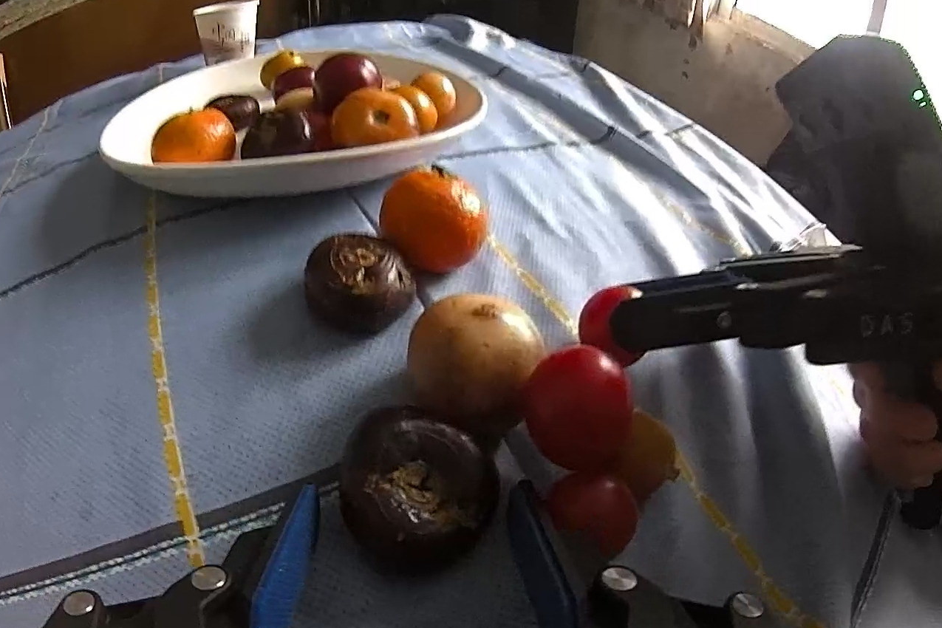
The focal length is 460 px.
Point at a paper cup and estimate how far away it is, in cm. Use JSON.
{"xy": [225, 30], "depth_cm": 33.4}
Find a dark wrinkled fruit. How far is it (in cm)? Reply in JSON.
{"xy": [420, 488], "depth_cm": 11.4}
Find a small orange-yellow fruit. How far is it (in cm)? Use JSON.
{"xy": [652, 455], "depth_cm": 11.9}
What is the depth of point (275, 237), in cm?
20.0
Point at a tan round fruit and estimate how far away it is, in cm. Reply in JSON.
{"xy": [475, 355], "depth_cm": 12.4}
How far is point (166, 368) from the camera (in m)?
0.152
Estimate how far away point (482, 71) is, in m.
0.410
